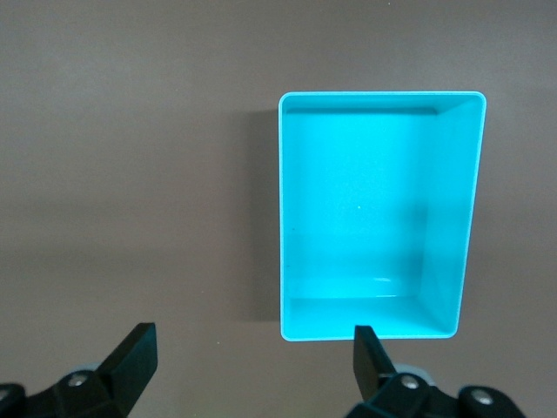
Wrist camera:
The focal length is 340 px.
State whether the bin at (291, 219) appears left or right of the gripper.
right
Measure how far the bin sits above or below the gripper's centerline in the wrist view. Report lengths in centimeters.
0.6 up
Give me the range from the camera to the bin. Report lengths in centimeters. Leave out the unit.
51.2
